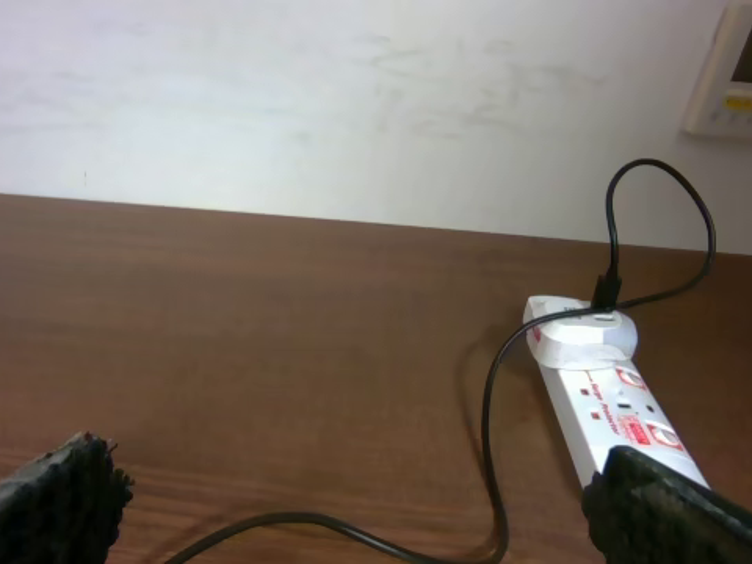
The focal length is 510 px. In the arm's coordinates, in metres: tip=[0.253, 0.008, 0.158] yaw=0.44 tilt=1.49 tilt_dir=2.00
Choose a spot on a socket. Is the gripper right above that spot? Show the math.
Socket: at (622, 411)
Going straight down, the gripper lands: below the picture
Offset right in the picture ≈ 0.175 m
Offset up in the picture ≈ 0.177 m
Picture right, in the arm's axes = (cos(yaw), sin(yaw)) = (cos(0.44), sin(0.44)) = (0.905, 0.426)
Picture up, in the arm's axes = (-sin(yaw), cos(yaw)) = (-0.426, 0.905)
Move = offset right · picture right + offset up · picture up = 0.175 · (0.905, 0.426) + 0.177 · (-0.426, 0.905) = (0.083, 0.235) m
Goal = tip + move = (0.253, 0.008) + (0.083, 0.235) = (0.336, 0.243) m
Length of the move = √(0.083² + 0.235²) = 0.249 m
Lined up (within 0.02 m)? 0.249 ≥ 0.02, so no
